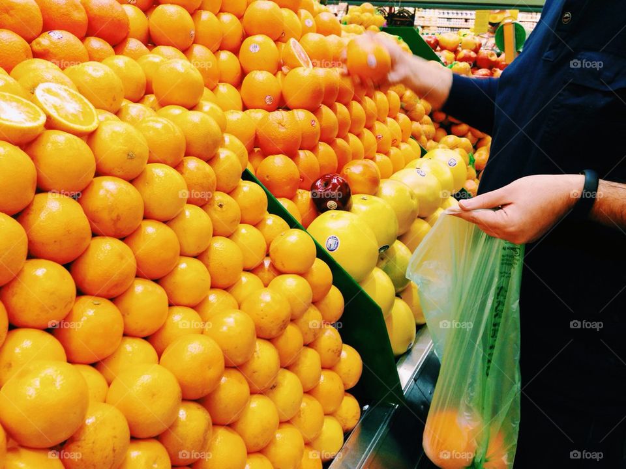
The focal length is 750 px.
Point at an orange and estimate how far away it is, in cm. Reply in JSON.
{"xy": [146, 398], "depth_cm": 78.7}
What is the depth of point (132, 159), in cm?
86.7
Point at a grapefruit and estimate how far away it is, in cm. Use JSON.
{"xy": [347, 241], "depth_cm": 122.0}
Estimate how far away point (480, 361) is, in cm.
108.4
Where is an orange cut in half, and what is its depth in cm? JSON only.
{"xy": [66, 109], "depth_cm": 84.7}
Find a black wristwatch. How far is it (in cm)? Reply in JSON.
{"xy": [587, 195], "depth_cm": 87.4}
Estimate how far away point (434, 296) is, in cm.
115.1
